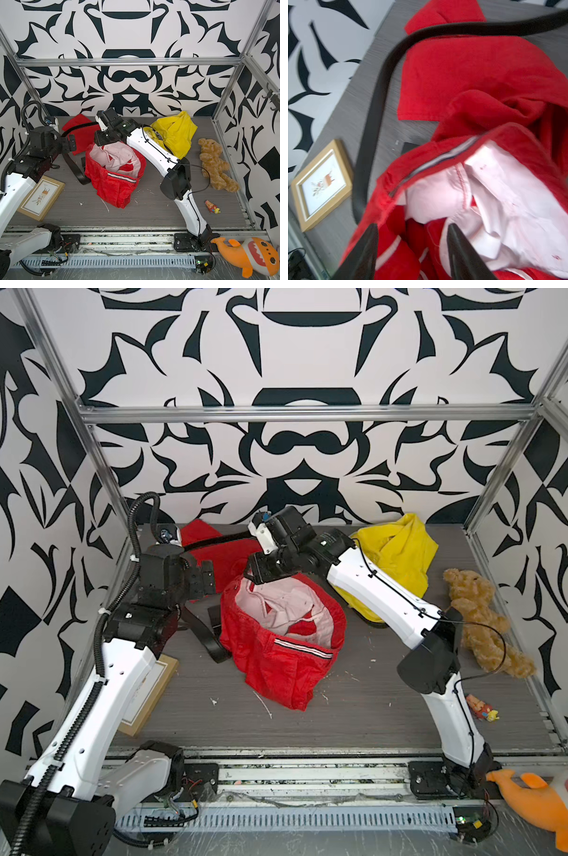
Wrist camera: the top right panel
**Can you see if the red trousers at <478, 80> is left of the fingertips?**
Nope

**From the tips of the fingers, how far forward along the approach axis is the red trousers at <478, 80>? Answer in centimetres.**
About 23.3 centimetres along the axis.

